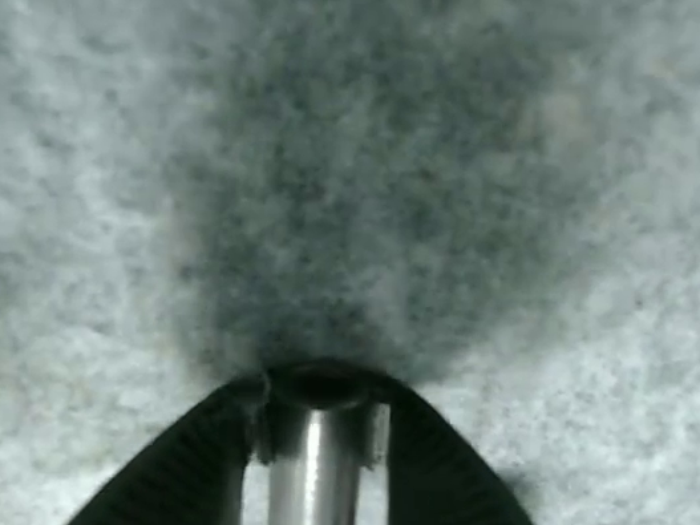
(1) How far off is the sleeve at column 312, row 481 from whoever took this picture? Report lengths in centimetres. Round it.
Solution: 12cm.
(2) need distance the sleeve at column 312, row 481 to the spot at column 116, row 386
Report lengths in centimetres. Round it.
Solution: 5cm.
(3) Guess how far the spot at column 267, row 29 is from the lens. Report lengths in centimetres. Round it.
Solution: 11cm.
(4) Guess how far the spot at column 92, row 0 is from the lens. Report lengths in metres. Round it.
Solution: 0.10m.
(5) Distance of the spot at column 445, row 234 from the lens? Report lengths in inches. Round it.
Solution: 5in.
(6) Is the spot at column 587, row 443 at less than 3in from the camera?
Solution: No.
